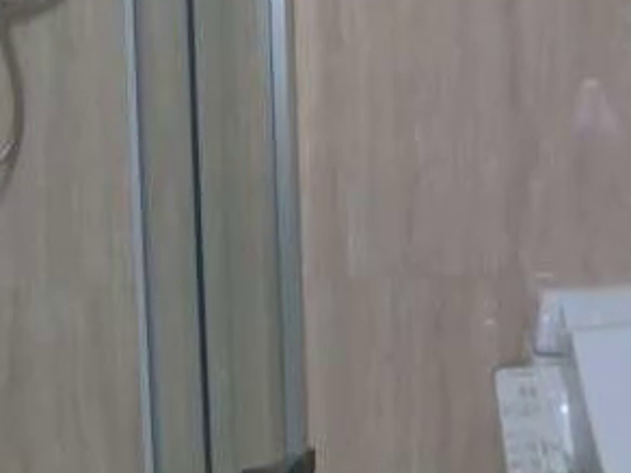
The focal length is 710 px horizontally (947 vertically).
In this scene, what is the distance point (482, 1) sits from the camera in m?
1.129

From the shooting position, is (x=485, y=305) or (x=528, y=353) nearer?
(x=528, y=353)

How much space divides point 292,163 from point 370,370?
28.1 cm

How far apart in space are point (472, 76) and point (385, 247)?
0.254 meters

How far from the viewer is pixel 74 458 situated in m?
1.230

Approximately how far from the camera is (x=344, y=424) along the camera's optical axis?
115.5 cm

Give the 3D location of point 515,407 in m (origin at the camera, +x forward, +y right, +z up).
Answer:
(0.812, 0.238, -0.154)

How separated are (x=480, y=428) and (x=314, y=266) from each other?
336 mm

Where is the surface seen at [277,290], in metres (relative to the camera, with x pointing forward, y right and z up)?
(1.125, -0.054, -0.064)

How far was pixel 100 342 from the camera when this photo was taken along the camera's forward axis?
122.1 centimetres

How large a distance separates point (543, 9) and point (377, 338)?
0.489 metres

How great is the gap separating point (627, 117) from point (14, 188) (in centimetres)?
99.6

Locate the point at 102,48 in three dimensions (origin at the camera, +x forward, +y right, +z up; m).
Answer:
(1.209, -0.329, 0.223)

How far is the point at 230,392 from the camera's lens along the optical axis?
0.998 m

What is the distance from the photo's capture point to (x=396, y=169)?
1154 mm

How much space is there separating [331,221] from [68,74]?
17.78 inches

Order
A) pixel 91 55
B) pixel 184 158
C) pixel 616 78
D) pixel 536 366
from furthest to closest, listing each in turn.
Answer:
1. pixel 91 55
2. pixel 616 78
3. pixel 536 366
4. pixel 184 158

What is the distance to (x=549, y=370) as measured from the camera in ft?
2.906

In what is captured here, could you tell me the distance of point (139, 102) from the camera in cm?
73.2

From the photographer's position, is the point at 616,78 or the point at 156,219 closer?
the point at 156,219

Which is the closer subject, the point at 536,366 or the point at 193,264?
the point at 193,264

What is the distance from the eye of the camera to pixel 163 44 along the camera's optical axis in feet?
2.518

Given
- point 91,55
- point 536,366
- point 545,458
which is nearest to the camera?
point 545,458
